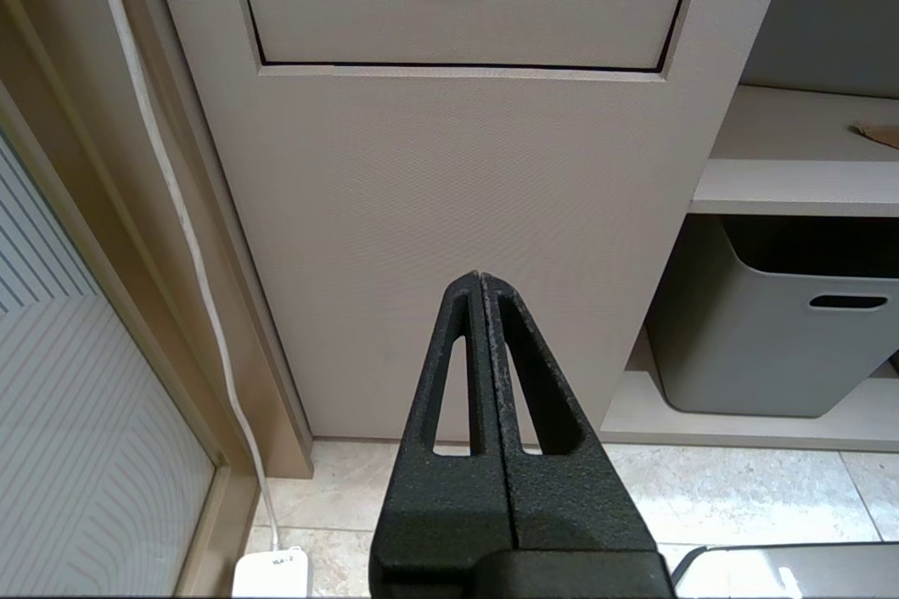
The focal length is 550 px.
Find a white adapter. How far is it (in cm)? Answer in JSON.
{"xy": [272, 575], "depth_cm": 69.1}
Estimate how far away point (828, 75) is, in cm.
59.1
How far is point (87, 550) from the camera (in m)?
0.448
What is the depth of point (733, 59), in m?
0.380
